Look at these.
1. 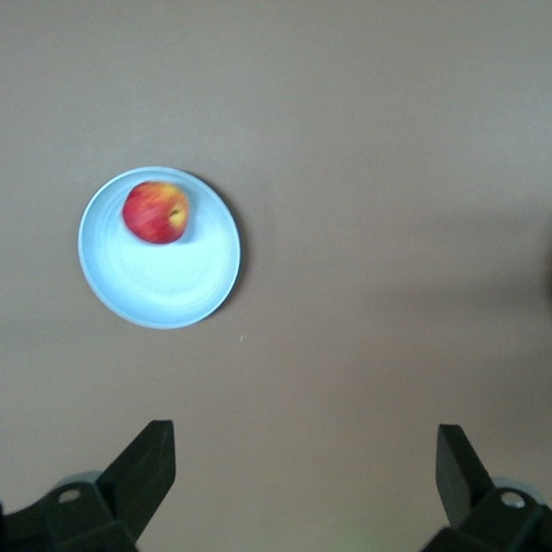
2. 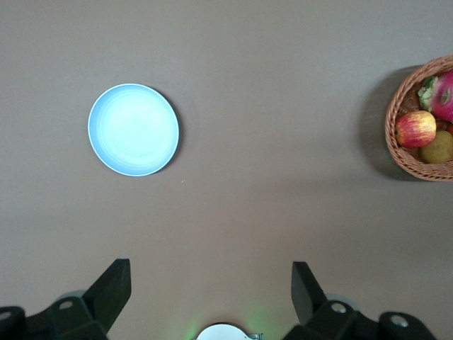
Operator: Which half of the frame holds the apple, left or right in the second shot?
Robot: Right
